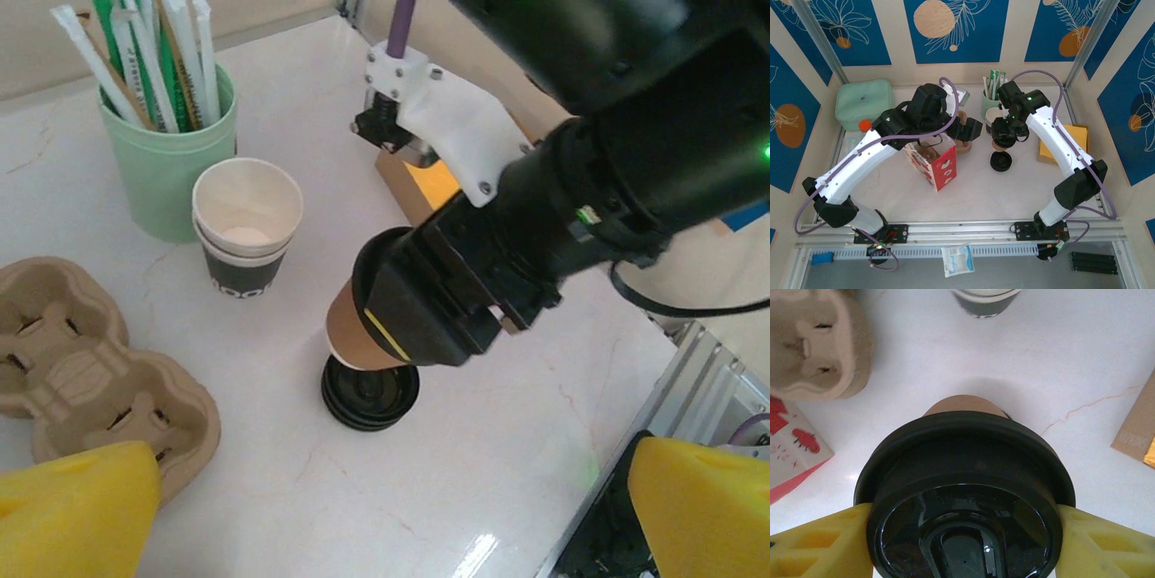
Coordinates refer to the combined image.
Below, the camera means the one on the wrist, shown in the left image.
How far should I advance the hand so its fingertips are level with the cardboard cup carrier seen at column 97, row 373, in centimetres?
21.0 centimetres from the fingertips.
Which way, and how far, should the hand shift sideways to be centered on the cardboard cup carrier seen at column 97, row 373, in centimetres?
21.4 centimetres left or so.
